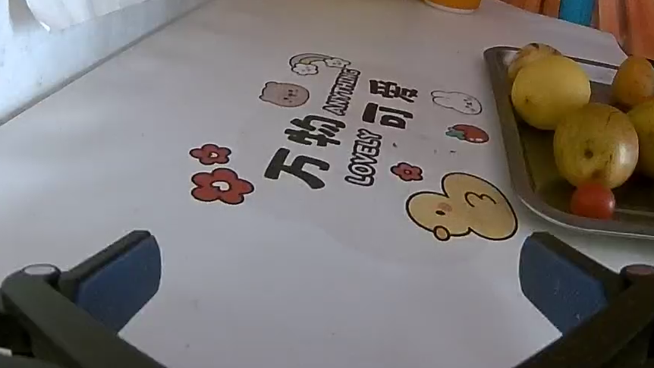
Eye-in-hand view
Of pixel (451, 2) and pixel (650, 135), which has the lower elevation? Pixel (451, 2)
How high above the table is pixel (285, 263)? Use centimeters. 0.0cm
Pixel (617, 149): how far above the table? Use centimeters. 3.9cm
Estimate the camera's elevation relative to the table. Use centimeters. 15.8cm
